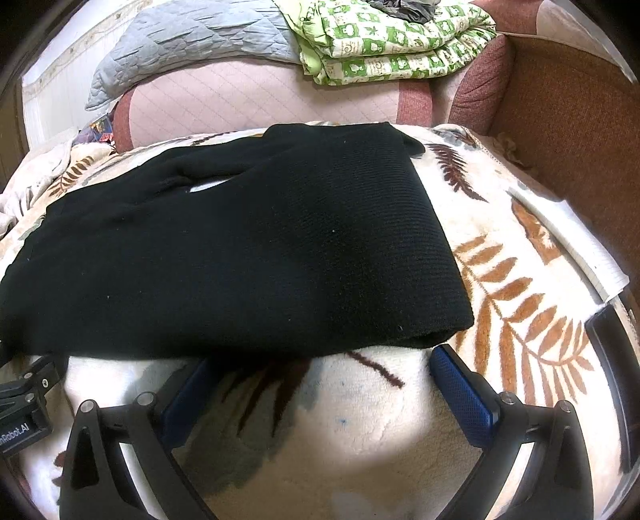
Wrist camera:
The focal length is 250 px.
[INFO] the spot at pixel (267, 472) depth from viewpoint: 2.8in
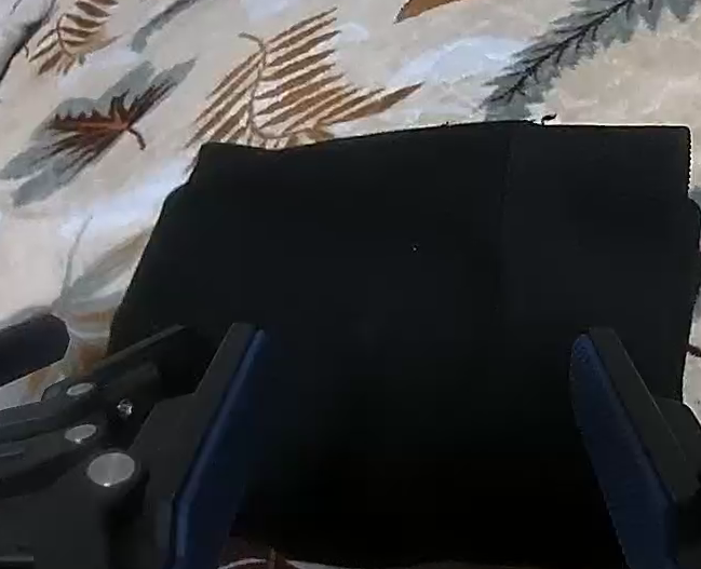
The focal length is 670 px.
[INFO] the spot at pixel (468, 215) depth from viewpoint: 7.6in
